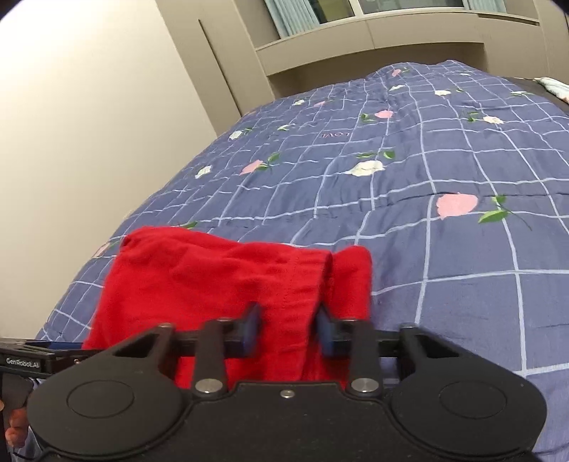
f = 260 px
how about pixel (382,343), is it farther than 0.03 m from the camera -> Yes.
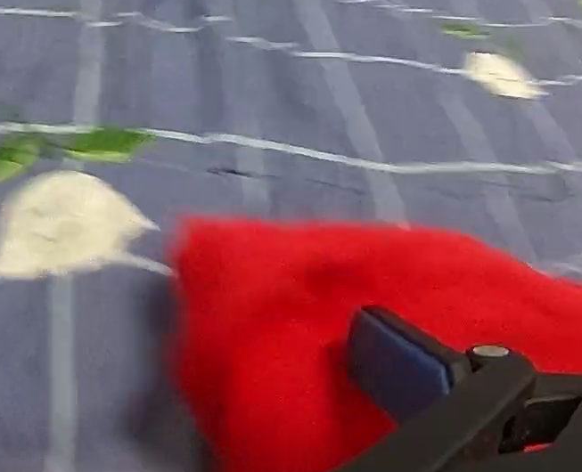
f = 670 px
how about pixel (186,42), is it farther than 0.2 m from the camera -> Yes.
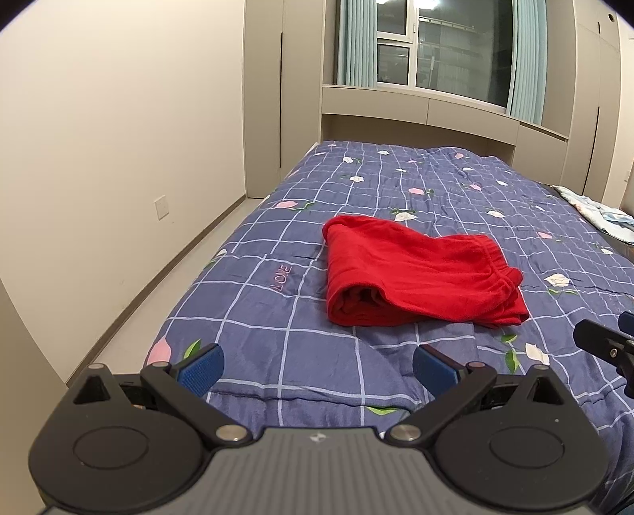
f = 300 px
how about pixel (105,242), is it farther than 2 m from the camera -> No.
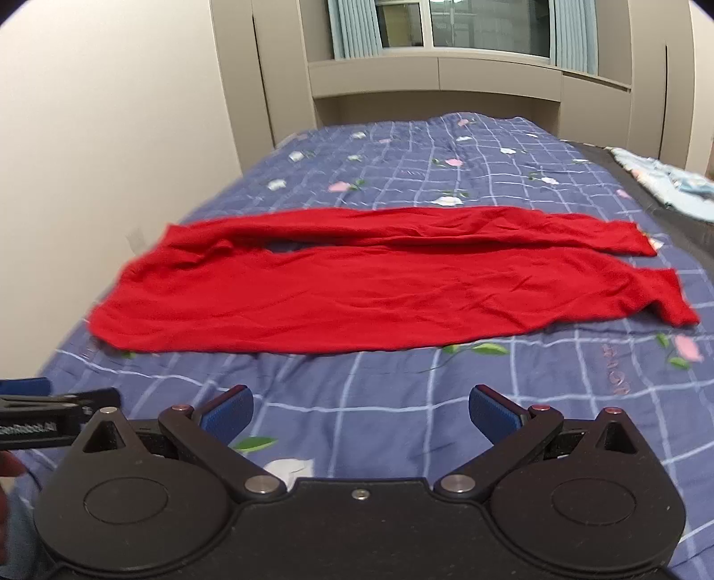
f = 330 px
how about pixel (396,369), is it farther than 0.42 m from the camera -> No.
